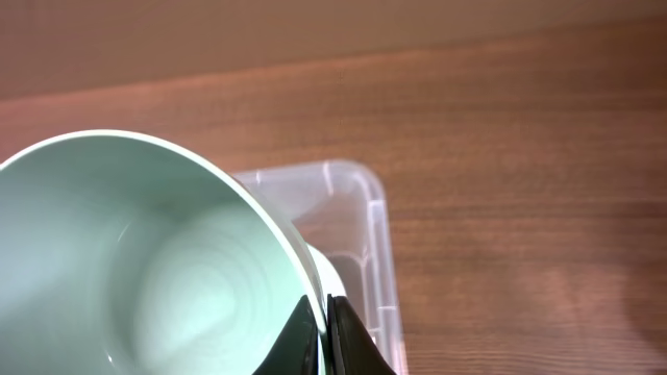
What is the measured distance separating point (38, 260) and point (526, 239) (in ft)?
1.101

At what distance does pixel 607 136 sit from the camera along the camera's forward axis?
0.336 metres

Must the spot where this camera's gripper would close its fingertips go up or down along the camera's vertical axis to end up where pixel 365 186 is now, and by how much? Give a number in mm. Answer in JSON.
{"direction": "up", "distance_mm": 34}

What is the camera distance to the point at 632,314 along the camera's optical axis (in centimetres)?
26.2

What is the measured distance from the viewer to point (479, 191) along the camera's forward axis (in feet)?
1.075

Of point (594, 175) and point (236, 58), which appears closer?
point (594, 175)

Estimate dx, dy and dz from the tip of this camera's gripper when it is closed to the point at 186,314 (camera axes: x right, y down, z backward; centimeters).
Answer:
(-6.2, 2.0, -5.0)

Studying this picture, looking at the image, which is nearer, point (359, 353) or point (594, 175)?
point (359, 353)

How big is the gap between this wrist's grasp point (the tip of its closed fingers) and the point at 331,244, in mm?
229

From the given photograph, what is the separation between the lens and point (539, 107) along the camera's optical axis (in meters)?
0.363

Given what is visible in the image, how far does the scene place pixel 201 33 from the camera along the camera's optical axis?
40.3cm

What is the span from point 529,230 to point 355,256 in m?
0.159

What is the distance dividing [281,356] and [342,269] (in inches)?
10.01

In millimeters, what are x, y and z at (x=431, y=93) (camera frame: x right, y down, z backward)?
(118, -108, -393)

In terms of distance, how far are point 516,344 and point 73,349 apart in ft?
0.940

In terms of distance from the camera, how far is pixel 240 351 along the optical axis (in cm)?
13.8

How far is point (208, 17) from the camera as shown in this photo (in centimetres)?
38.4

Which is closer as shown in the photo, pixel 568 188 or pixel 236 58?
pixel 568 188

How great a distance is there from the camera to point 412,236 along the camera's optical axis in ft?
1.036

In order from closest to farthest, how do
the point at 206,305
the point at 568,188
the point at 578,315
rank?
the point at 206,305 → the point at 578,315 → the point at 568,188

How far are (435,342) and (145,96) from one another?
0.458 metres

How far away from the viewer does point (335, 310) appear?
0.261ft

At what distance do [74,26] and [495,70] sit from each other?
1.623 feet

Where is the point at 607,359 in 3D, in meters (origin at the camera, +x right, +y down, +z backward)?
(0.207, 0.130, -0.251)

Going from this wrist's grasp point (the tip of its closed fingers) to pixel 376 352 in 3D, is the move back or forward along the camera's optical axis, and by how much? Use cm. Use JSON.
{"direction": "back", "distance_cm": 3.3}

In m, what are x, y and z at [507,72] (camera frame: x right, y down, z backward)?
(0.206, -0.133, -0.392)

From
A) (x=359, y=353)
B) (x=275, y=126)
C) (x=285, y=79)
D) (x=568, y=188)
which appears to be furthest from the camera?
(x=285, y=79)
